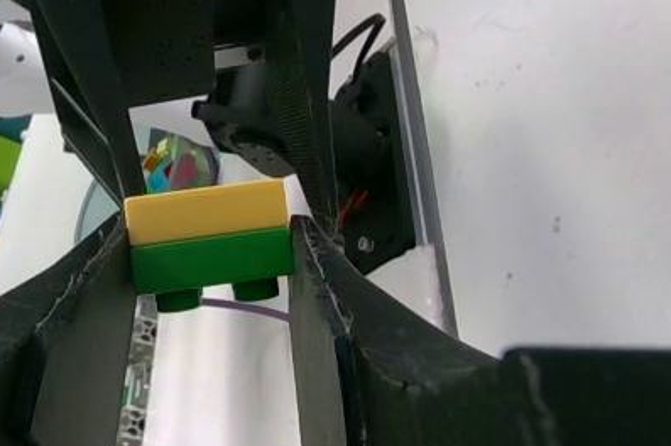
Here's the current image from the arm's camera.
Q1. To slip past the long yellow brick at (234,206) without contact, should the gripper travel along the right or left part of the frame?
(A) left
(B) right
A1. B

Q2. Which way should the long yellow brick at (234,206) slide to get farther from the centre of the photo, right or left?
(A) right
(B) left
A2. B

